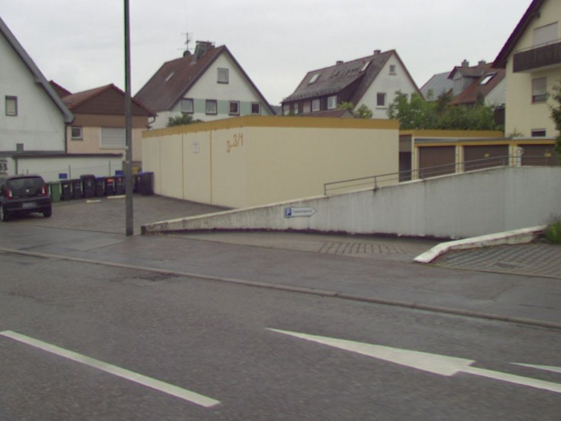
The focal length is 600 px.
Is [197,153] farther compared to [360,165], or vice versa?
[197,153]

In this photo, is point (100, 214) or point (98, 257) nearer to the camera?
point (98, 257)

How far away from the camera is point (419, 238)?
57.4ft

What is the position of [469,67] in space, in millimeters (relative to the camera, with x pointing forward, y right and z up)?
(58135, 18139, 13414)

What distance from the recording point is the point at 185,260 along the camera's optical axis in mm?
10443

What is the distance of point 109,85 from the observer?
3566cm

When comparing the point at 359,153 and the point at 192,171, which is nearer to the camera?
the point at 359,153

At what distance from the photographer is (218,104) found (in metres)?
45.6

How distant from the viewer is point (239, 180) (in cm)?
1908

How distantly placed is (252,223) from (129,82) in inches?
175

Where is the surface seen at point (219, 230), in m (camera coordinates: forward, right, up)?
(14.33, -1.48, -0.46)

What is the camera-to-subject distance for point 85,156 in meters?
31.8

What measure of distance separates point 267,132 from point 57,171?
53.5 ft

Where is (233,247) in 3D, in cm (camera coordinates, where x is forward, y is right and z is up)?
(1151, -91, -69)

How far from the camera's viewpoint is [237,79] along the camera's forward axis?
46457 mm

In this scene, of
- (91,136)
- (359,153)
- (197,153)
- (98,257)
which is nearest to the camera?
(98,257)

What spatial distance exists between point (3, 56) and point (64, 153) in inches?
247

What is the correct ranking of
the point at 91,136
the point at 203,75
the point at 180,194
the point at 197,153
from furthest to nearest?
1. the point at 203,75
2. the point at 91,136
3. the point at 180,194
4. the point at 197,153

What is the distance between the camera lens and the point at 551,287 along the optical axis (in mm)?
7538

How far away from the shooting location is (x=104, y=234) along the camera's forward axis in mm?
14544

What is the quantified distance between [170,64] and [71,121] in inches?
750

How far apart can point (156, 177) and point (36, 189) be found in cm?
818

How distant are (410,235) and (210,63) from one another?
101ft
